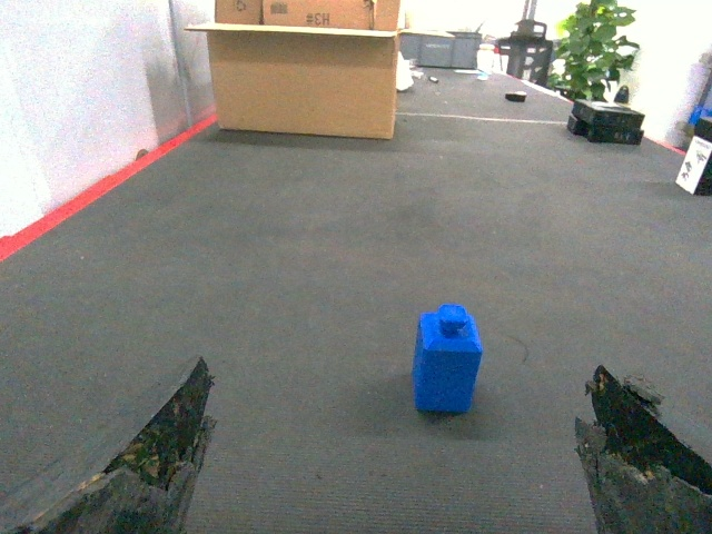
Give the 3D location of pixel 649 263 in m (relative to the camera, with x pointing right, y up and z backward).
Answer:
(0.394, 0.021, -0.623)

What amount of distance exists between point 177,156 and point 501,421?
886 mm

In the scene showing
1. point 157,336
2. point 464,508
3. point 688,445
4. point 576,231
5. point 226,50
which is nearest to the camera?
point 688,445

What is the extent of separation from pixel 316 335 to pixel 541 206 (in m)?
0.535

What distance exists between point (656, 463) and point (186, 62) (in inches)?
53.69

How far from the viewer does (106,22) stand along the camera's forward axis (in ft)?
2.741

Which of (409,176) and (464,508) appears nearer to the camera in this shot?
(464,508)

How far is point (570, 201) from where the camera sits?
2.711 ft

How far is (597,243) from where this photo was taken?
0.677 meters

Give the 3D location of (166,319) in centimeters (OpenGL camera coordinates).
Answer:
(-21.0, -4.4, -47.3)

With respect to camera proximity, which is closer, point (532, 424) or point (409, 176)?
point (532, 424)

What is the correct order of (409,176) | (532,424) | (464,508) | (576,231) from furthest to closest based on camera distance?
(409,176), (576,231), (532,424), (464,508)

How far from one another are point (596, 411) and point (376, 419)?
0.286 metres

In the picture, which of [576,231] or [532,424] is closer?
[532,424]

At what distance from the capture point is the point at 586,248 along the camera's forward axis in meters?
0.655

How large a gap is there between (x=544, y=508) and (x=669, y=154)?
1181 millimetres

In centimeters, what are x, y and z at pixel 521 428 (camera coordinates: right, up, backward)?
(12.5, -12.2, -36.2)

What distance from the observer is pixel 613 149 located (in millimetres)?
1175

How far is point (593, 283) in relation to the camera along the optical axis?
569 millimetres

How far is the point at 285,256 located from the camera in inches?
23.62

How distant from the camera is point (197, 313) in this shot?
0.484 m

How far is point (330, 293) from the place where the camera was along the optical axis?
525mm

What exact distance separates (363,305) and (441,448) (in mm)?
199
